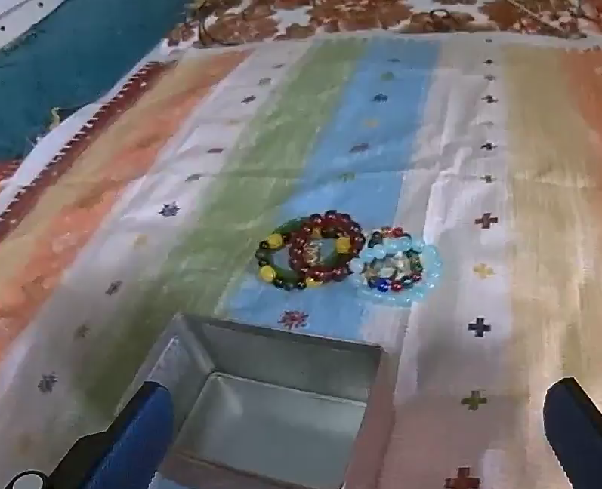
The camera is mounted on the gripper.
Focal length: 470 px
The range from the camera to the spot at (x=293, y=320) is 354 mm.
The z-distance from the camera to the spot at (x=4, y=207) is 622 mm.
Measured from the camera, the spot at (x=575, y=63) is 569 mm away.
The distance from the spot at (x=575, y=63) to the spot at (x=363, y=443) is 638 mm.
